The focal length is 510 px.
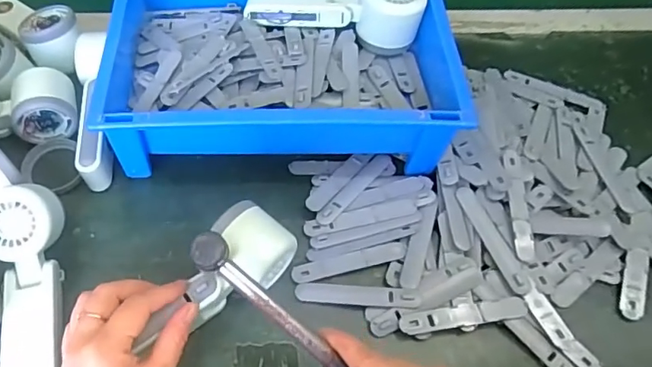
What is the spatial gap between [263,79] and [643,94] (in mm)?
390

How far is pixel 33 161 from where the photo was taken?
0.444 metres

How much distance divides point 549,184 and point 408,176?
11.3 cm

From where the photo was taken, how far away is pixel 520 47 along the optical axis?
0.588m

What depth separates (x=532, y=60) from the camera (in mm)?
583

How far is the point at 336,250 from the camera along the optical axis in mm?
433

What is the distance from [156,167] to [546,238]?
13.39 inches

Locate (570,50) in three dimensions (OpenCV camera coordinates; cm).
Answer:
(25.5, -14.3, 59.2)

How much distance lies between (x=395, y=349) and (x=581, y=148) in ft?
0.839

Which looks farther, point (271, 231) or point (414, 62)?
point (414, 62)

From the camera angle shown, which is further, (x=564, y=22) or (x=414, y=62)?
(x=564, y=22)

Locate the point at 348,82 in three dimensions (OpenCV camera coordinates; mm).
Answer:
(17, -91, 463)

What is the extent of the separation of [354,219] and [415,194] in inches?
2.29

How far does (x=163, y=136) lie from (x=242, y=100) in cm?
7.7

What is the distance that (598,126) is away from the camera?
0.530m

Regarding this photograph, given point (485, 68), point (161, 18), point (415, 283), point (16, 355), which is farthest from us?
point (485, 68)

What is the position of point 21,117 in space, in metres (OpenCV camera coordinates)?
(-0.277, -0.060, 0.422)

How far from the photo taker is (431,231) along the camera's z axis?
0.445m

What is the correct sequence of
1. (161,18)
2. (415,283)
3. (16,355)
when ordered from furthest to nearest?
(161,18)
(415,283)
(16,355)

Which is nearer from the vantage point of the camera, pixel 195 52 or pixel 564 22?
pixel 195 52

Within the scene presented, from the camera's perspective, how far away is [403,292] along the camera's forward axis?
41.0 cm

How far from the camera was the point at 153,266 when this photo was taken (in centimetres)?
41.6

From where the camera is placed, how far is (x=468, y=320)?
405 millimetres
